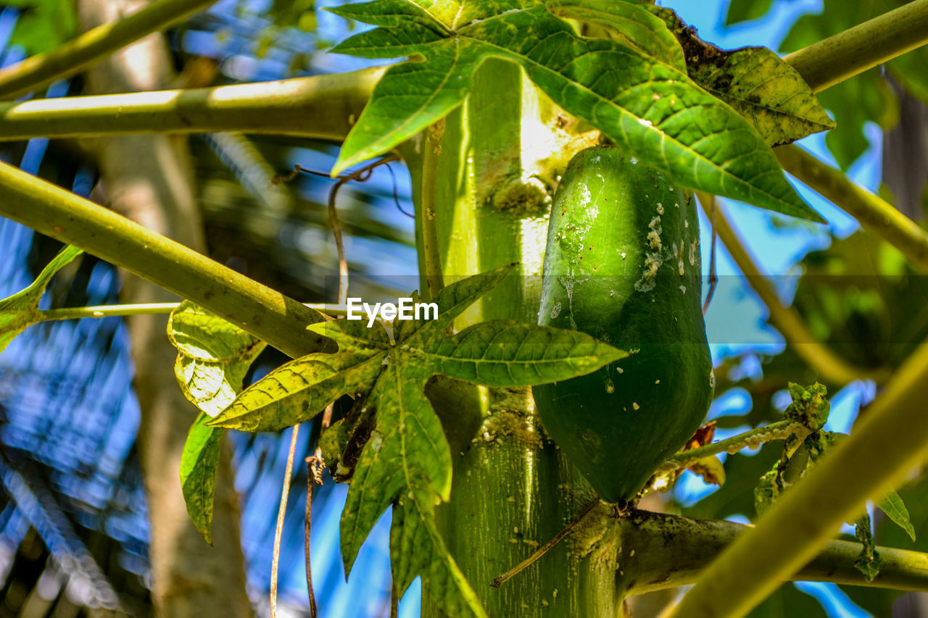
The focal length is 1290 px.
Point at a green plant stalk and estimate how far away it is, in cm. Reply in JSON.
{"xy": [145, 311], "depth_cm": 79.4}
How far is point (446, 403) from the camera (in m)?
0.73
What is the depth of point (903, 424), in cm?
49.4
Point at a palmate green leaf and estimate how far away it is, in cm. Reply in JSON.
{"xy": [513, 353], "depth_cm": 65.2}
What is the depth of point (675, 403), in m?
0.67
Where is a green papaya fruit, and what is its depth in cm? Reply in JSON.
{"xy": [626, 311], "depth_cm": 67.4}
